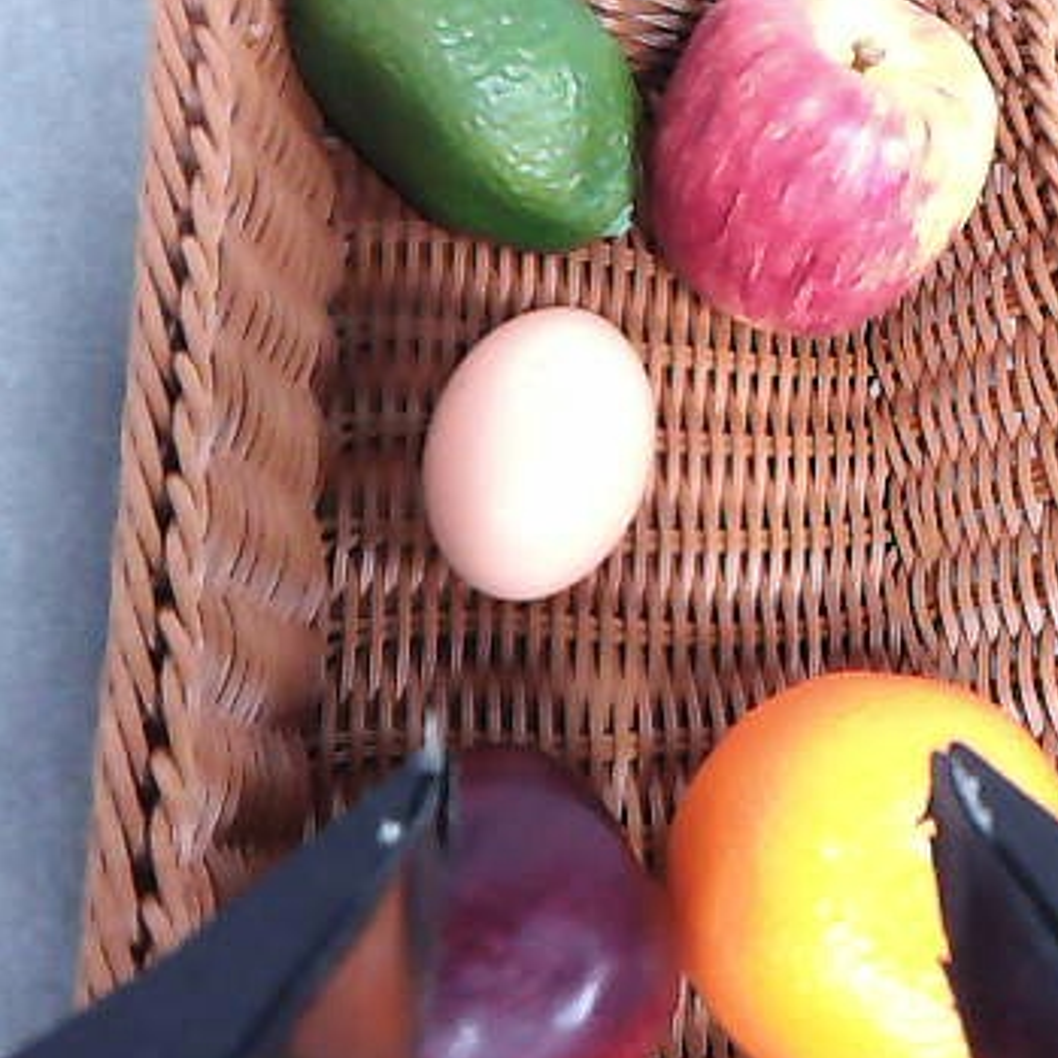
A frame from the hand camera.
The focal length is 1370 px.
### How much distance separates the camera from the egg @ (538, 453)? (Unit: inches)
10.1 in

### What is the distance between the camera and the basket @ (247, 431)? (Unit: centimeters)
24.1 cm

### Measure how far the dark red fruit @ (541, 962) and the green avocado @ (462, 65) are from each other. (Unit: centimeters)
16.6 cm

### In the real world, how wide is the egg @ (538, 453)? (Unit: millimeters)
45 mm

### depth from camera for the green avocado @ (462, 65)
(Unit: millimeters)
268 mm

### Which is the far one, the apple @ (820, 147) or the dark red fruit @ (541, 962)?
the apple

